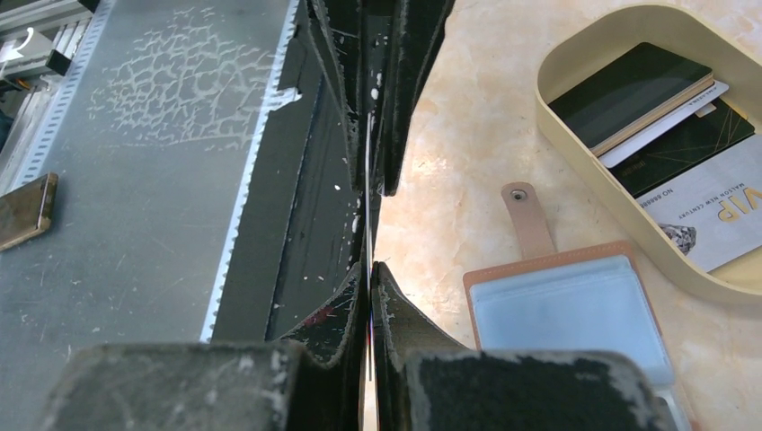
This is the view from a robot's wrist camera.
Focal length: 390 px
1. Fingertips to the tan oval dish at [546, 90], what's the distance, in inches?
8.0 in, roughly.
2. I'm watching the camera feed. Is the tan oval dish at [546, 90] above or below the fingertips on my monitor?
The tan oval dish at [546, 90] appears above the fingertips in the image.
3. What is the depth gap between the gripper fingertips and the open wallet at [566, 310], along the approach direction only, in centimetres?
The open wallet at [566, 310] is 2.5 cm ahead.
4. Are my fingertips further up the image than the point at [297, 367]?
Yes.
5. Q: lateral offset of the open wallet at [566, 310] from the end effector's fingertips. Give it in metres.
Close to 0.113 m to the right.
